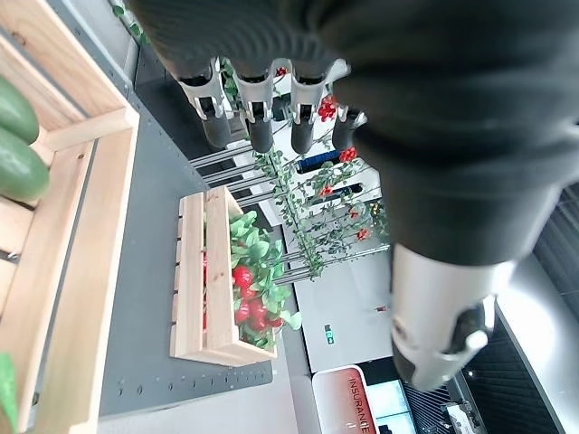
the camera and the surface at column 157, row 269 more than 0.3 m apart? yes
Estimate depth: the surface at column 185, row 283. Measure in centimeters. 68.4
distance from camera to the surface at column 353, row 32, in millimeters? 57
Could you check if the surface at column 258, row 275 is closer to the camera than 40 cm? no
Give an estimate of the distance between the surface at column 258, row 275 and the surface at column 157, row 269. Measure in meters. 0.318
